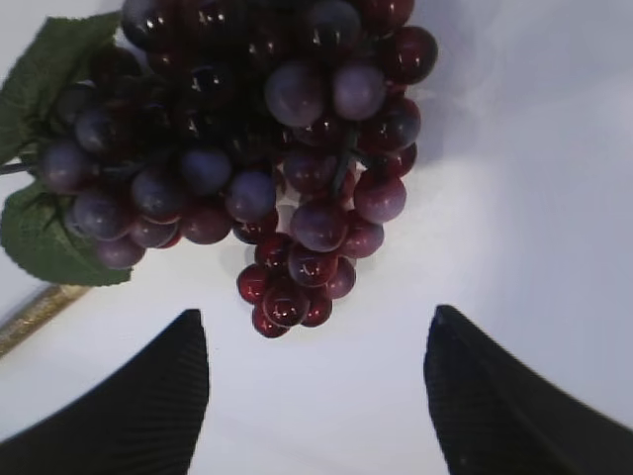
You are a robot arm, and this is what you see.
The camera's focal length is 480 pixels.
[request] How far away along the pointing direction is the grape at (268, 148) from the gripper fingertips? Roughly is fine.
[reply] About 0.07 meters.
[request] Relative to the gripper, is the grape at (268, 148) on the left? (Y/N)
[reply] Y.
